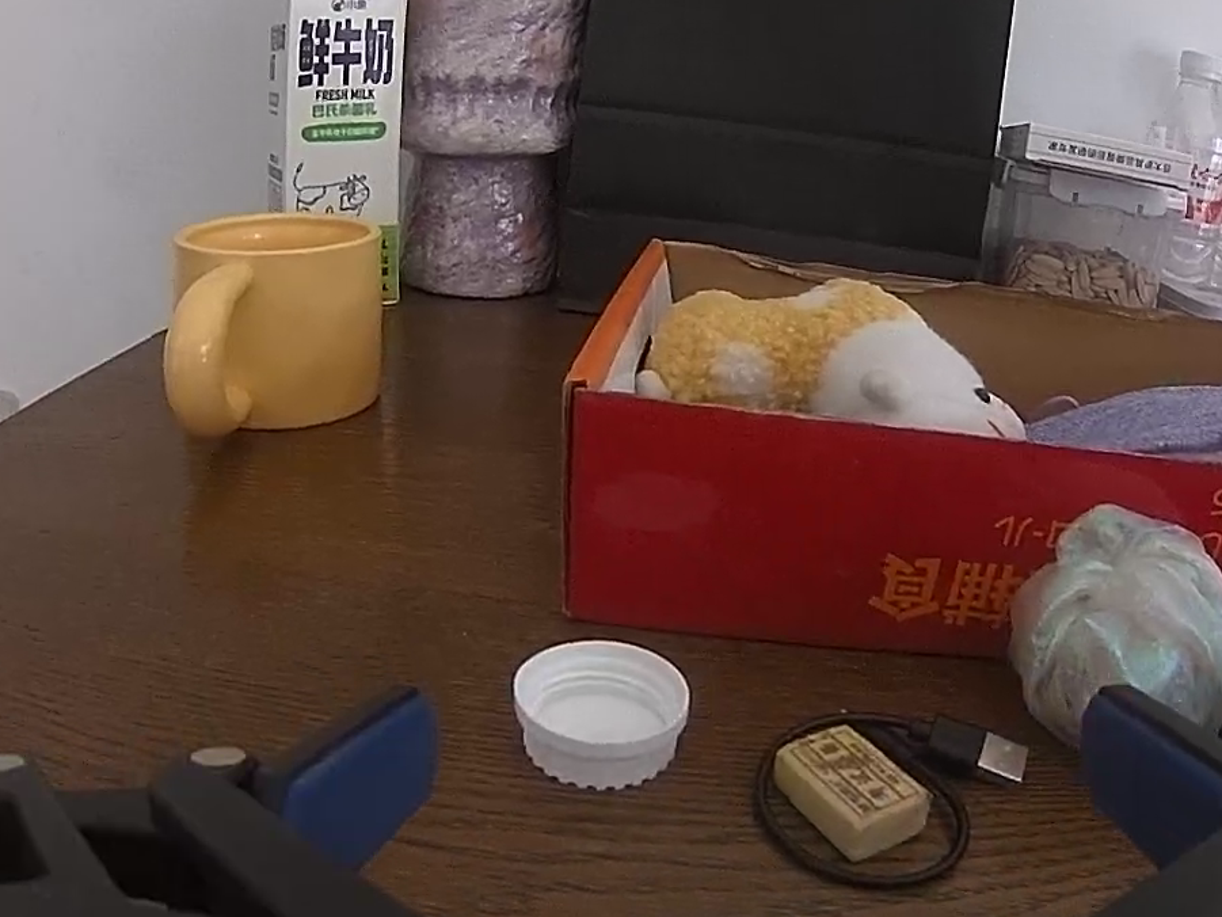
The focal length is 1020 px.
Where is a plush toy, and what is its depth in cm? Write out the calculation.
Pixel: (845, 350)
Opposite edges: (658, 328), (968, 363)
Size in the image = sqrt((968 - 658)**2 + (363 - 328)**2) = 312 px
Real size ~ 11.1 cm
Distance = focal length * real size / size in the image = 1020 * 11.1 / 312 = 36.3 cm
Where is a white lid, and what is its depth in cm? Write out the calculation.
Pixel: (604, 711)
Opposite edges: (518, 714), (686, 714)
Size in the image = 686 - 518 = 168 px
Real size ~ 3.9 cm
Distance = focal length * real size / size in the image = 1020 * 3.9 / 168 = 23.7 cm
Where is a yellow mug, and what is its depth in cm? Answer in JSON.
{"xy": [273, 338], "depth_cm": 37.6}
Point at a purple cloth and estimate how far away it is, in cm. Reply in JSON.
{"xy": [1184, 417], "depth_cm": 28.2}
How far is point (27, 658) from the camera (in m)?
0.223
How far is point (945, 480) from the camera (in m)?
0.266
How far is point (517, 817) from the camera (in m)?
0.209
